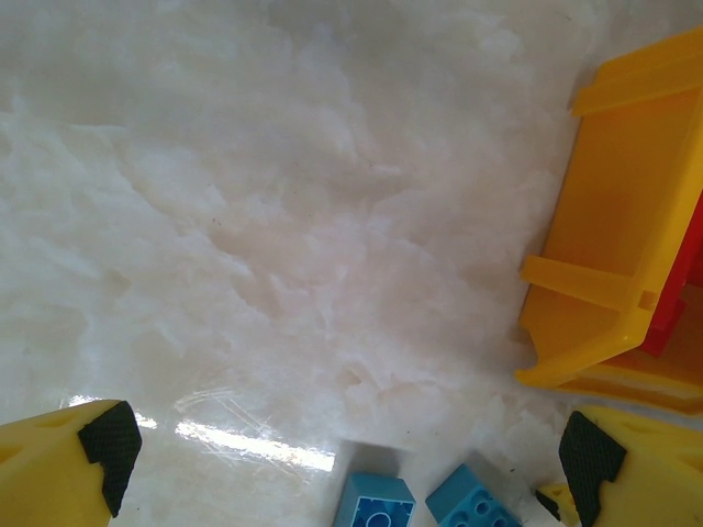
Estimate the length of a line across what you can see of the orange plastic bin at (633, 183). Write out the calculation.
Physical size ≈ 17.0 cm
Opposite edges: (610, 62), (610, 395)
Size in the image = 395 - 62 = 333 px
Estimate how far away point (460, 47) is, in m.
0.211
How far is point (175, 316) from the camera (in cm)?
20.2
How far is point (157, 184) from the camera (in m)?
0.192
